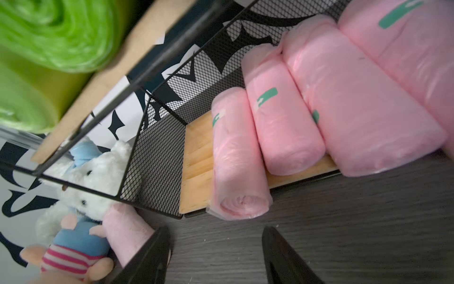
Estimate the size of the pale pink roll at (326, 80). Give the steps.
Actual span ≈ 14.0 cm
Opposite edges: (285, 36), (404, 163)
Span in pixels = √((404 - 285)² + (163 - 36)²) = 174 px
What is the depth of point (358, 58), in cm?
11.5
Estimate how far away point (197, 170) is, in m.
0.227
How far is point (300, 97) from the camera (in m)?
0.136
